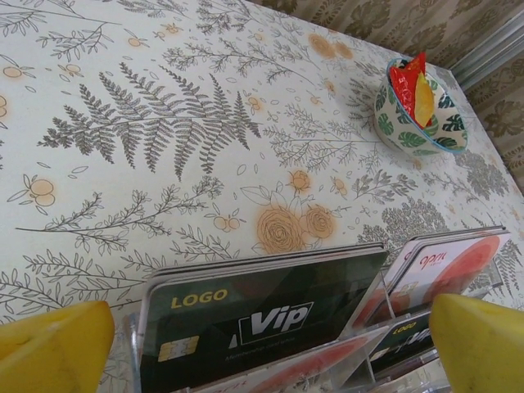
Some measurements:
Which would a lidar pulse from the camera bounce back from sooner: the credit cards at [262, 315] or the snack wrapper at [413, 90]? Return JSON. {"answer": "the credit cards"}
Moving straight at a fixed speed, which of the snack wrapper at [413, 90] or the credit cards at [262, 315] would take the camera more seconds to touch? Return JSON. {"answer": "the snack wrapper"}
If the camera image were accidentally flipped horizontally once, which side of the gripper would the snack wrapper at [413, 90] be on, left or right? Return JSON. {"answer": "left"}
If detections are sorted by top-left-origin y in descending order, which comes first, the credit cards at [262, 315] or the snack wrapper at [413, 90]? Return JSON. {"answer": "the credit cards"}
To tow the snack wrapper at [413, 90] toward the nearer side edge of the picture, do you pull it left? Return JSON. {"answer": "no"}
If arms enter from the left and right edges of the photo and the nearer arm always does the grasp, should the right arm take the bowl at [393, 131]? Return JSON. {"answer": "yes"}
